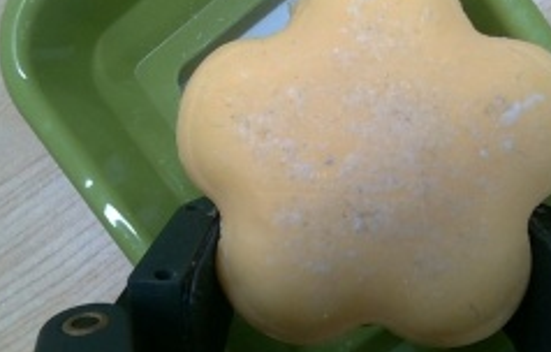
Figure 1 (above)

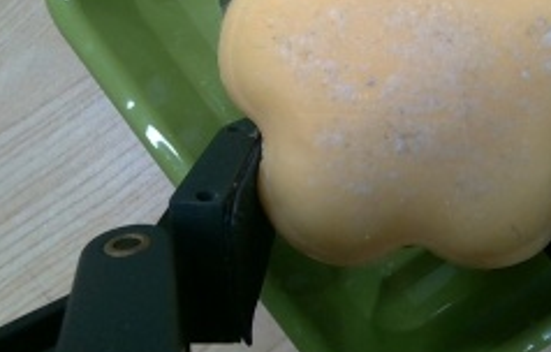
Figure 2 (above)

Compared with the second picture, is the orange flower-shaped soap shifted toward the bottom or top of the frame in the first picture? Bottom
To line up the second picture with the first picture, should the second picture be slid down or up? Down
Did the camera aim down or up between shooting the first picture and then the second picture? Down
